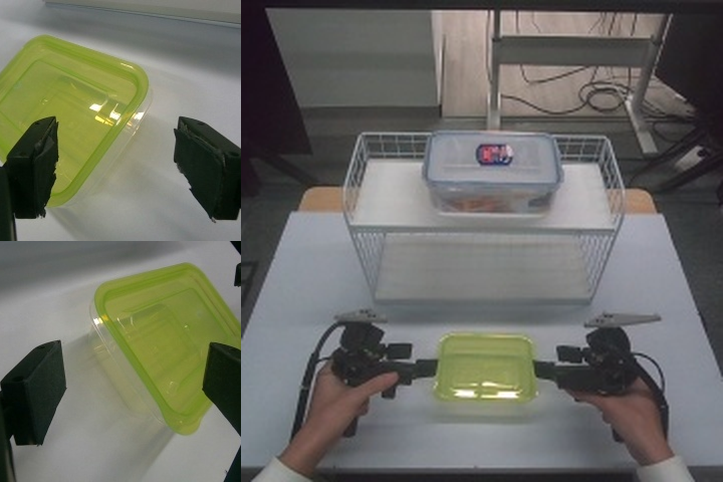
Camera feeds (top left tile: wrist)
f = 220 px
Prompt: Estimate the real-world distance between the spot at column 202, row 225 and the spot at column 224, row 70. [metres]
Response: 0.120 m

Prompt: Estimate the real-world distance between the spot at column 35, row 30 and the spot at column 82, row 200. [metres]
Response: 0.261 m

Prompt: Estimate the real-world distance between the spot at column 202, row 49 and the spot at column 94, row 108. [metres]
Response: 0.111 m

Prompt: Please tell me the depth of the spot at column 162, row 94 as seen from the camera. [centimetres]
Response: 19.6 cm

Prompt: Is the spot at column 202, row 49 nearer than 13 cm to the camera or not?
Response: no

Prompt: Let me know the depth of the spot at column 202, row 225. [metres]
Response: 0.144 m

